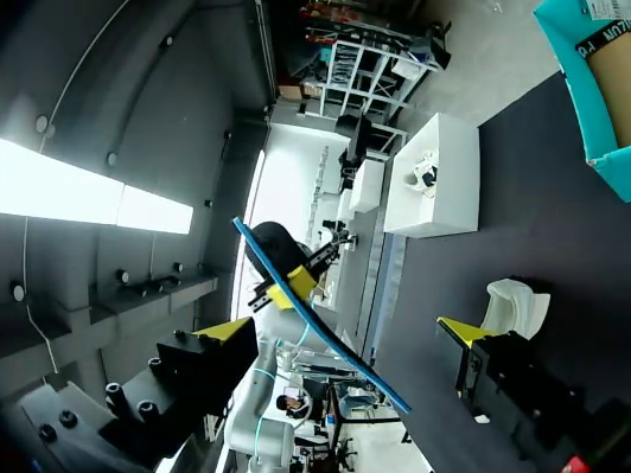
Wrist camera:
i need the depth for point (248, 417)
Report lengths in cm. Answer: 50.7 cm
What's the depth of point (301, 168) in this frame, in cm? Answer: 495.7 cm
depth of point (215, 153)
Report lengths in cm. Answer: 447.9 cm
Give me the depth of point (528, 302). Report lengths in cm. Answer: 27.9 cm
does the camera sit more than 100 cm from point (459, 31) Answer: Yep
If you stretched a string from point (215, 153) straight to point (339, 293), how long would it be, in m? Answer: 3.706 m
